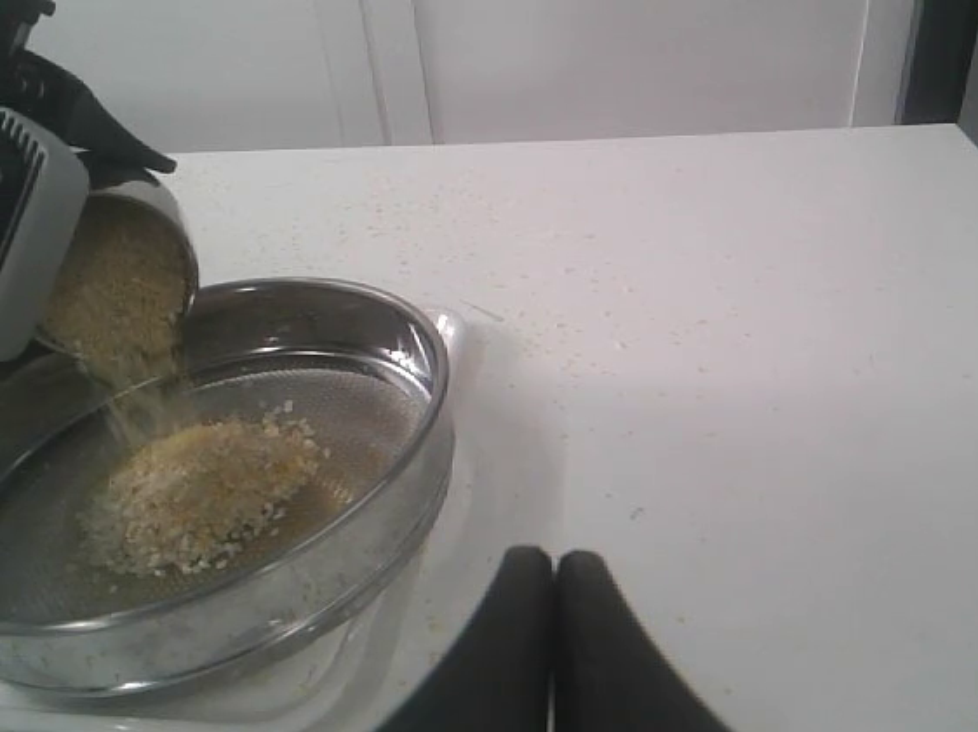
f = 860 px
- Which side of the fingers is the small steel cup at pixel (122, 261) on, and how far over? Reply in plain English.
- Lining my fingers up with the small steel cup at pixel (122, 261) takes a sideways move of 6.3 in to the left.
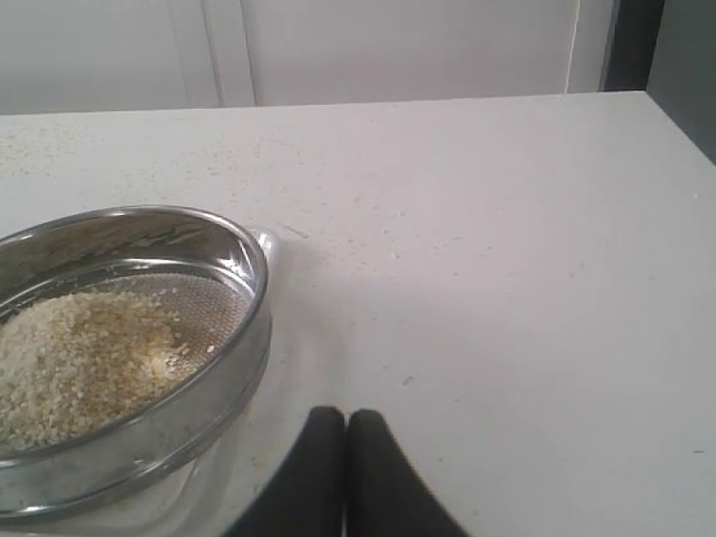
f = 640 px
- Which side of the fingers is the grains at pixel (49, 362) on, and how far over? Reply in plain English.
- Lining my fingers up with the grains at pixel (49, 362) takes a sideways move of 6.5 in to the left.
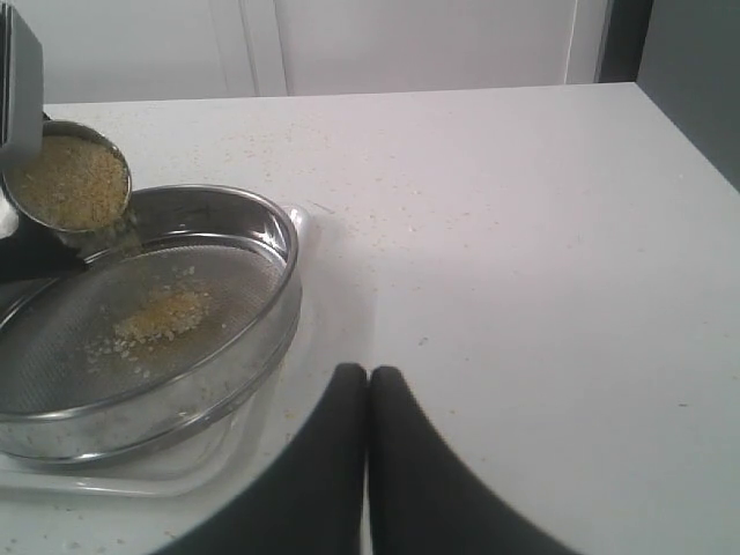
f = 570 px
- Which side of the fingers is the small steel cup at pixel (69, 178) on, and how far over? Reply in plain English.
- Lining my fingers up with the small steel cup at pixel (69, 178) takes a sideways move of 6.2 in to the left.
